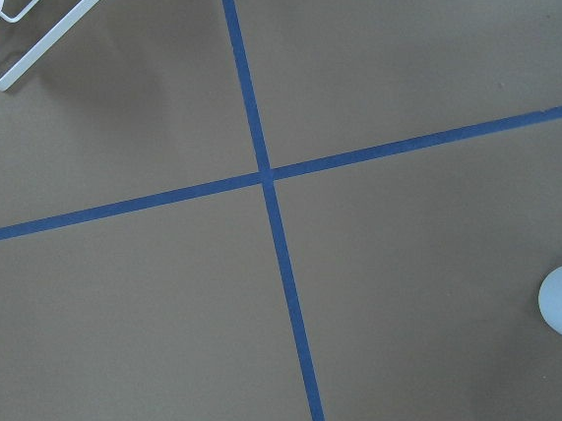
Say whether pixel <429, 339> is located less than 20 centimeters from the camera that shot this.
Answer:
no
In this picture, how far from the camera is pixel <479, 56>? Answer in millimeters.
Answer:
383 millimeters
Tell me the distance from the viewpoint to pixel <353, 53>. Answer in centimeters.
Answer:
38.4 centimeters
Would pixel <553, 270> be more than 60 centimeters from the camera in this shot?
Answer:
no
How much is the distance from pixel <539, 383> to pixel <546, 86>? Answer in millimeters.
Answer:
244 millimeters
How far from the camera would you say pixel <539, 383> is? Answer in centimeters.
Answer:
37.5 centimeters
